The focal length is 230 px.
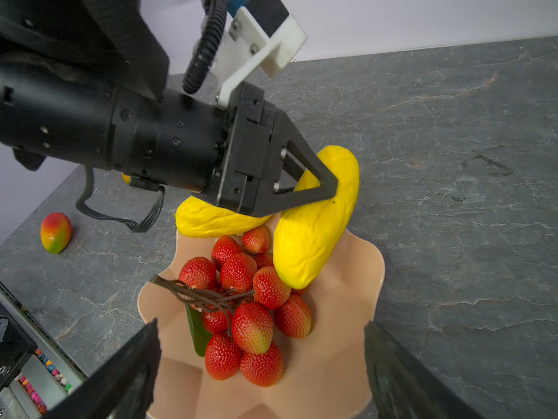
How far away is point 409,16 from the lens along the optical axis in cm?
48.4

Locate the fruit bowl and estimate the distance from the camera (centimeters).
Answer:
[350, 348], 20.6 centimeters

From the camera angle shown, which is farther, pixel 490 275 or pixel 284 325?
pixel 490 275

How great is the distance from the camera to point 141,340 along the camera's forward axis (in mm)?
83

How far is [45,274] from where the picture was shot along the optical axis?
407mm

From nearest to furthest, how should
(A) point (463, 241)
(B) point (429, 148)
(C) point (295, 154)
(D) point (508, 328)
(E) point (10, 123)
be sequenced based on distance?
(E) point (10, 123), (C) point (295, 154), (D) point (508, 328), (A) point (463, 241), (B) point (429, 148)

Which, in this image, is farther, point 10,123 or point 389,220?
point 389,220

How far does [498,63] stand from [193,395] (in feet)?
2.046

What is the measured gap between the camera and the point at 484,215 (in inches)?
11.22

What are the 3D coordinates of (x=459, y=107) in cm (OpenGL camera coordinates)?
(27.8, 14.8, -38.2)

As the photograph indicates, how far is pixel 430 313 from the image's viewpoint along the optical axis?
247 mm

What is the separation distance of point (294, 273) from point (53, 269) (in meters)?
0.492

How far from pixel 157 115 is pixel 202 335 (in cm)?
19.9

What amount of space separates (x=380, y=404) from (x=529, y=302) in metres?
0.244

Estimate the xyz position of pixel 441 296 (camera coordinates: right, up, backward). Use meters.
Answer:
(0.162, -0.081, -0.252)

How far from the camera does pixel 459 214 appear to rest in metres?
0.292

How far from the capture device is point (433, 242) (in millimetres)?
282

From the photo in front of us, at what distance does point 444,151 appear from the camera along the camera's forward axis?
0.346 meters
